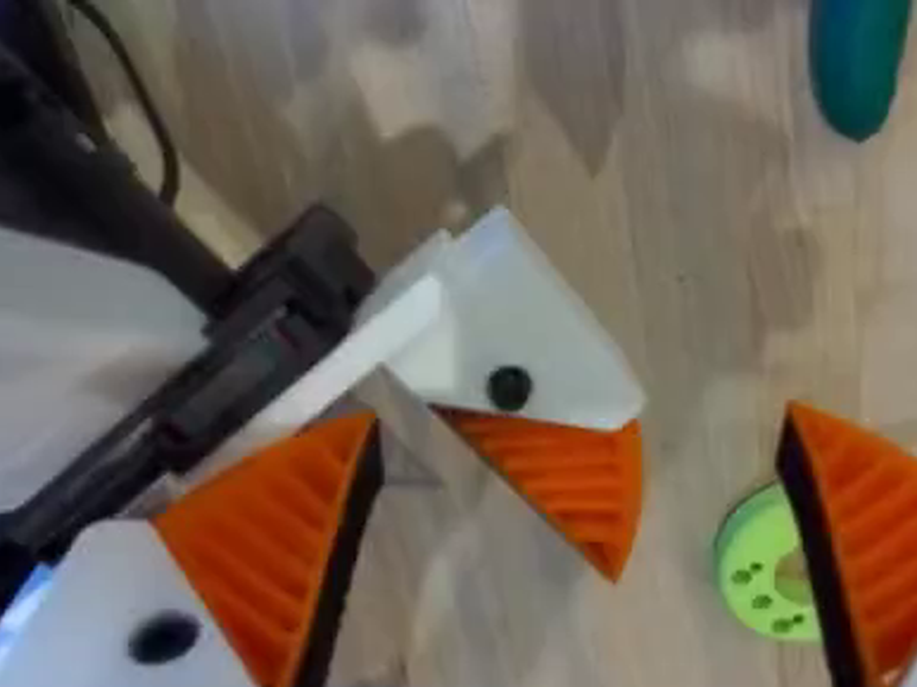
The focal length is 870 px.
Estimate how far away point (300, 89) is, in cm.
33.1
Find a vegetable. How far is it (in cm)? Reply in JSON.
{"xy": [861, 58], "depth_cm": 29.7}
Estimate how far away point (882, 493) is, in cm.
14.6
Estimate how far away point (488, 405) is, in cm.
19.9
